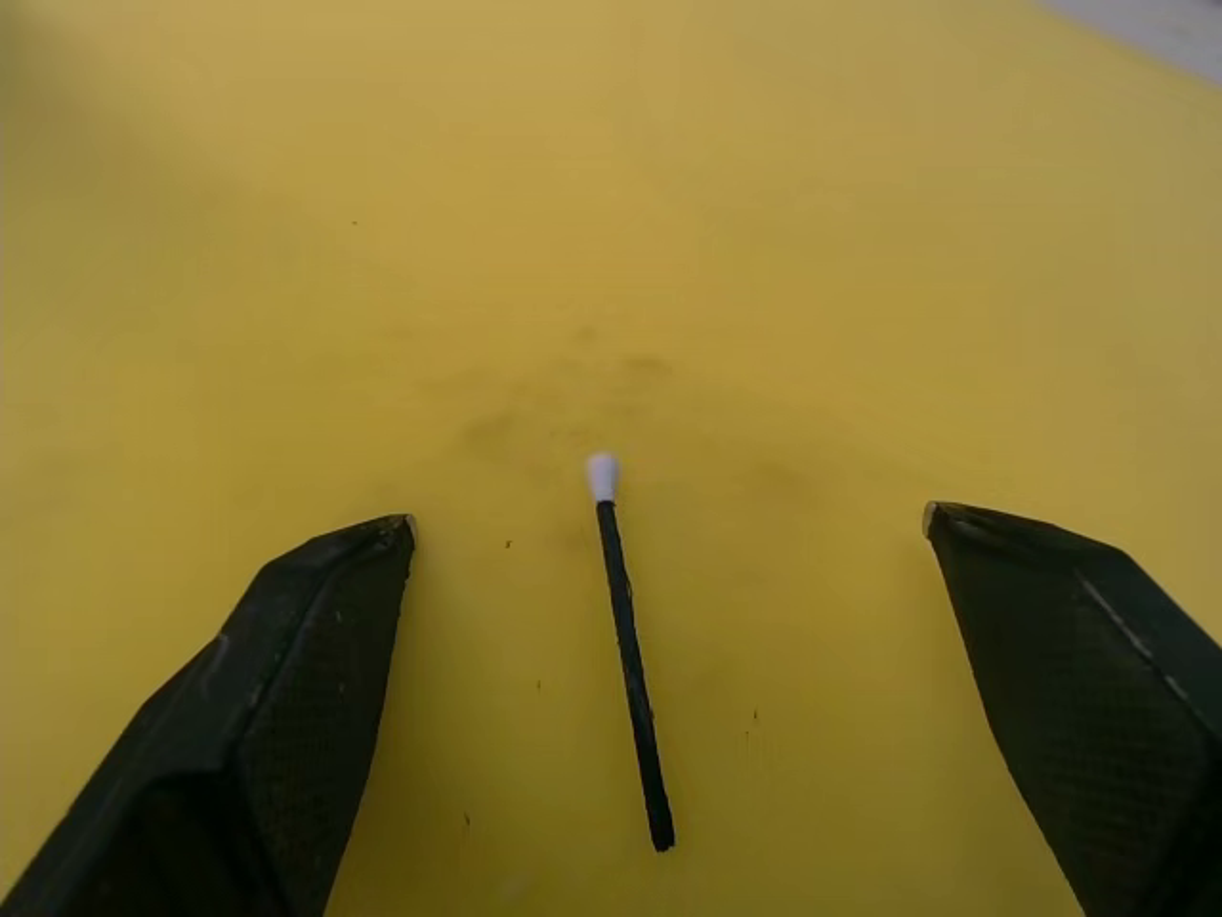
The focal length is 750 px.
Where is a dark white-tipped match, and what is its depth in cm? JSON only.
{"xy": [629, 650], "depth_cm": 10.0}
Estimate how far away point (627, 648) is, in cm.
10.1
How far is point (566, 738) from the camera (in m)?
0.093
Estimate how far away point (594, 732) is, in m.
0.094
